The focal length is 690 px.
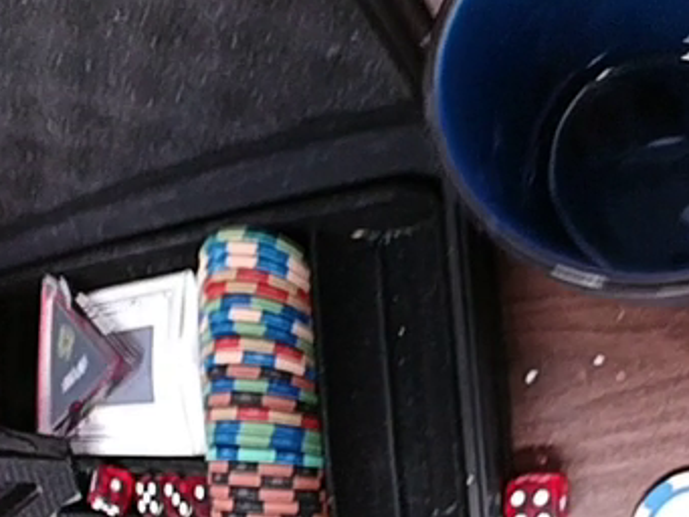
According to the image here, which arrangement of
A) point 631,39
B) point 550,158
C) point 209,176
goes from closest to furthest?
point 631,39 → point 550,158 → point 209,176

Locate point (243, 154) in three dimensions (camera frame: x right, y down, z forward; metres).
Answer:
(-0.033, -0.033, 0.219)

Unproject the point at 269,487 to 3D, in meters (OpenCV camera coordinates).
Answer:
(-0.023, 0.067, 0.195)

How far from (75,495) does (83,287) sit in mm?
81

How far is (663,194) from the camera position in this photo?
18.4 cm

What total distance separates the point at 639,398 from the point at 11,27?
221 millimetres

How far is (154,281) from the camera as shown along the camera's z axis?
0.24 m

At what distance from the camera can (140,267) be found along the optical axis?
0.810ft

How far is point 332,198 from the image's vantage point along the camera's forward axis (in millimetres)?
203

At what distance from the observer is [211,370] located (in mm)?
210

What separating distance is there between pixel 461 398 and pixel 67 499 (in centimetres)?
15.7

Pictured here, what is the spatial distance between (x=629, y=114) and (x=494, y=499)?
0.12 meters

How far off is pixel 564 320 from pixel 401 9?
0.338ft

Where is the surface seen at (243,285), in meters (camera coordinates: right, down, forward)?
(-0.031, 0.008, 0.209)

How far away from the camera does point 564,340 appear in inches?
7.80

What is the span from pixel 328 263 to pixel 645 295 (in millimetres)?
124

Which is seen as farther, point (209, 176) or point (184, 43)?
point (209, 176)

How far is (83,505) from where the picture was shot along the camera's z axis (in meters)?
0.27

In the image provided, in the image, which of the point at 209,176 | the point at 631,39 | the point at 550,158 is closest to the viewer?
the point at 631,39

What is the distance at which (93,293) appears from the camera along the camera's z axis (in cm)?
26.3

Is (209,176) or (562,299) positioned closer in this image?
(562,299)

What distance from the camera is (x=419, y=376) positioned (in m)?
0.21
